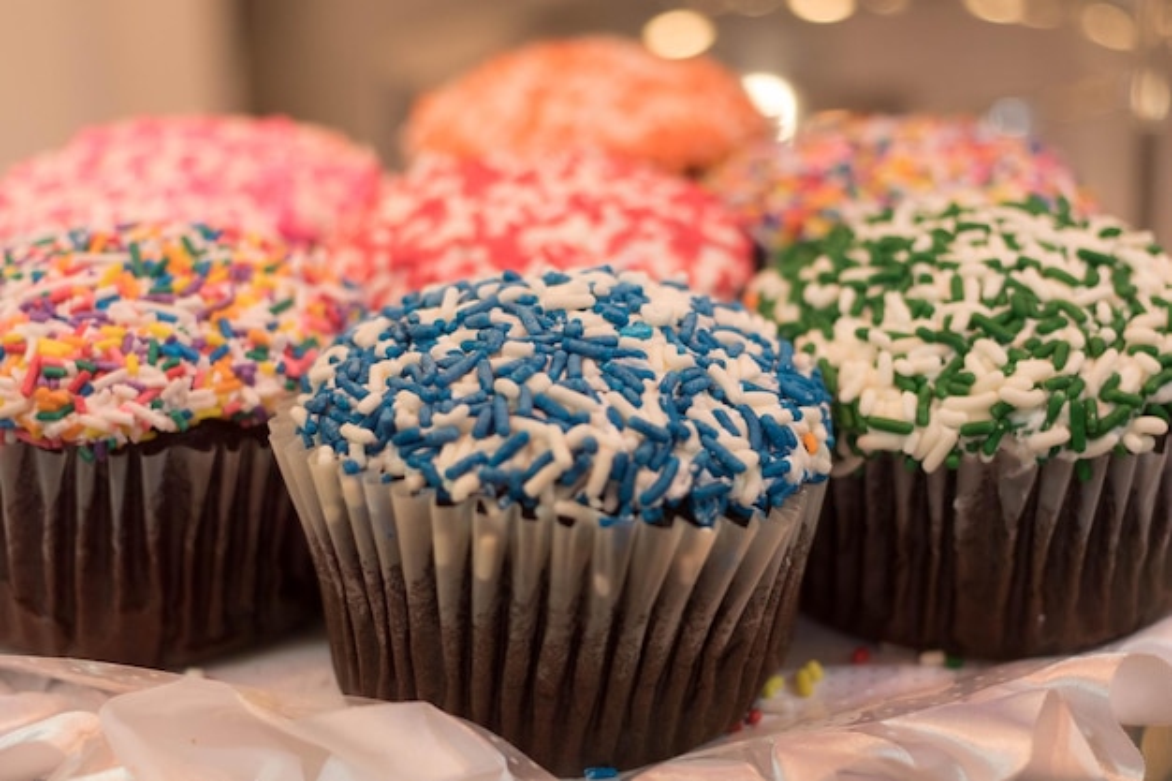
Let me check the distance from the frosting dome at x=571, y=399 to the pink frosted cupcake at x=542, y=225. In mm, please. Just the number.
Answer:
84
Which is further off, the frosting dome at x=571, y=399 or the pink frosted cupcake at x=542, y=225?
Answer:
pink frosted cupcake
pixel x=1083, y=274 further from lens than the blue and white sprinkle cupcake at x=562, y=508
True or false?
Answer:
True
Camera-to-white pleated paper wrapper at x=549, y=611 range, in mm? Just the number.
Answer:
231
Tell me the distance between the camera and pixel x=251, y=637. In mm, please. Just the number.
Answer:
274
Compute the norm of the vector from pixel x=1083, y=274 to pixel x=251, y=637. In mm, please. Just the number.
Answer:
131
